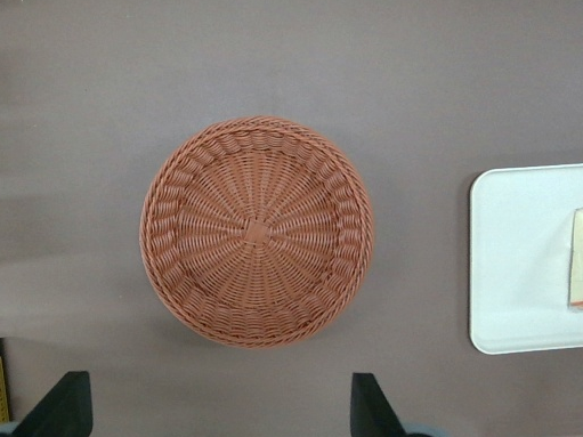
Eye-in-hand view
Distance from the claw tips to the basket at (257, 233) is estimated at 438 mm.
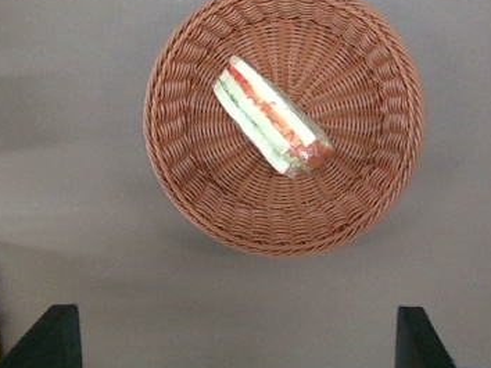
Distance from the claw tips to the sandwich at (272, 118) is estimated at 356 mm.
